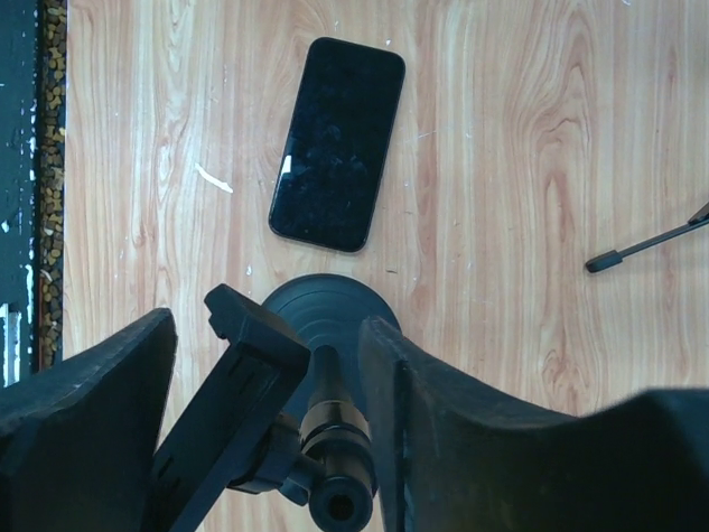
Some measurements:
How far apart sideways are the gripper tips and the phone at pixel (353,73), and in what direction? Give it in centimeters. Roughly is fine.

5 cm to the right

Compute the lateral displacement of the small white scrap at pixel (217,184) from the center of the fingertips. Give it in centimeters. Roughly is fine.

4 cm to the left

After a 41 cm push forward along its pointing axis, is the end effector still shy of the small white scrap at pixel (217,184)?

Nope

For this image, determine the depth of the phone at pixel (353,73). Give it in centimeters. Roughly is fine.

Approx. 34 cm

